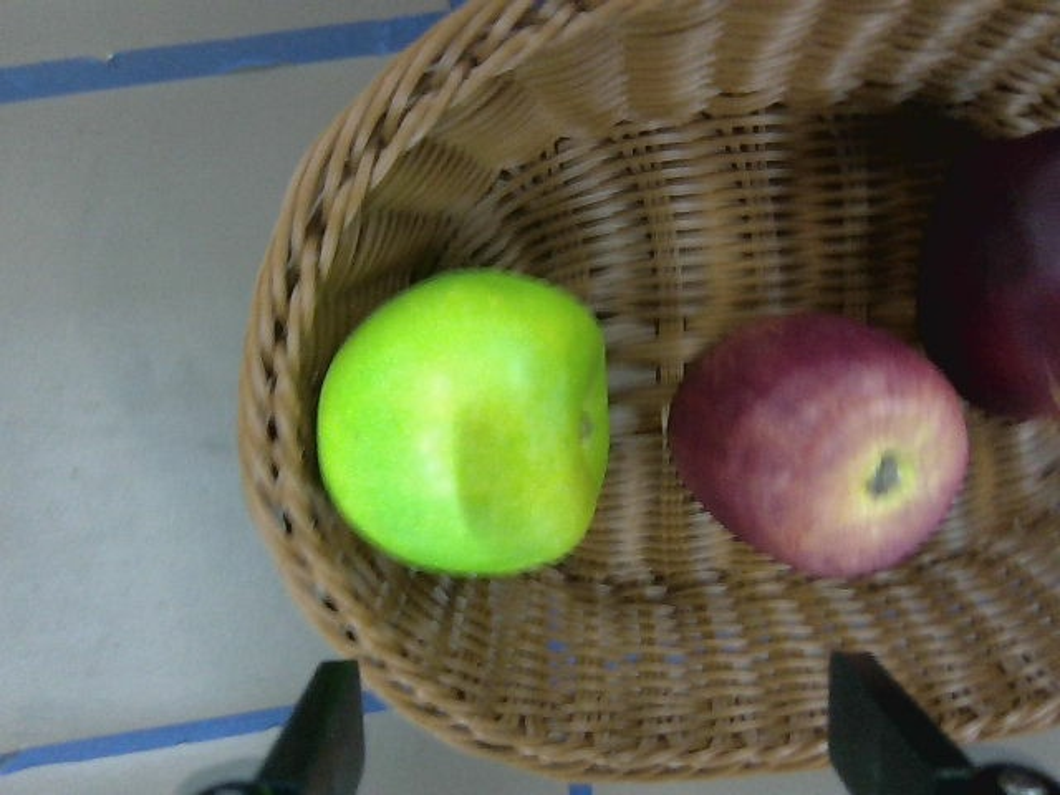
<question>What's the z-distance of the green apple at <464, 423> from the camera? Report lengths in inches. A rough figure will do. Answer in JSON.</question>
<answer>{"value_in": 7}</answer>
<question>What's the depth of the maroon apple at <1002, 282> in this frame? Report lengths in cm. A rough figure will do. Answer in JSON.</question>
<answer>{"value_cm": 21}</answer>
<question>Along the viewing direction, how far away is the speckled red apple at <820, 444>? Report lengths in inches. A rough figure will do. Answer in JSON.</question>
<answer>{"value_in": 8}</answer>
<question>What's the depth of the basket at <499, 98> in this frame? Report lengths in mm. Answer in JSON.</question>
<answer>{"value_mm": 194}</answer>
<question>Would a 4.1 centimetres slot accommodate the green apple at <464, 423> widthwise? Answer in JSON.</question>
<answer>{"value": false}</answer>
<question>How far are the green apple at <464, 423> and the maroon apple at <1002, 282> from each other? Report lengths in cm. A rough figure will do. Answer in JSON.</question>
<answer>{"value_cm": 15}</answer>
